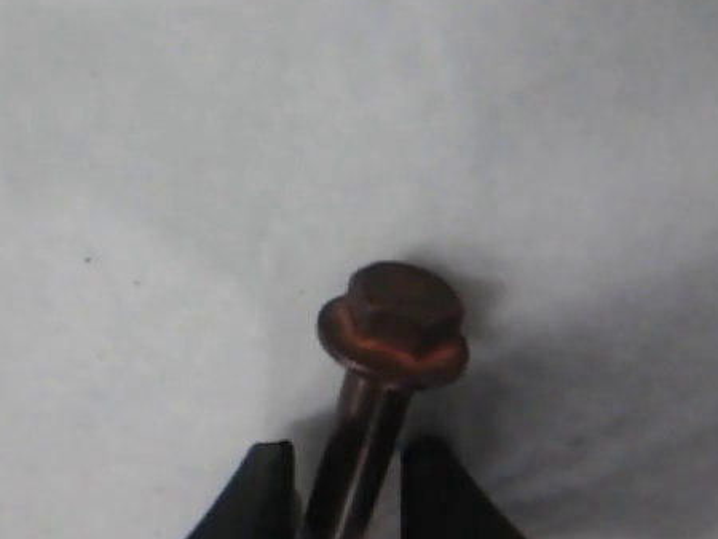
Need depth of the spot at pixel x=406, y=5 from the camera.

10.3 cm.

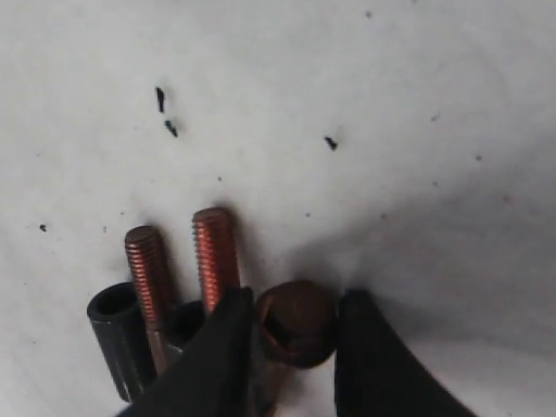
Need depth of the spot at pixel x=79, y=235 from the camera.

17.4 cm.

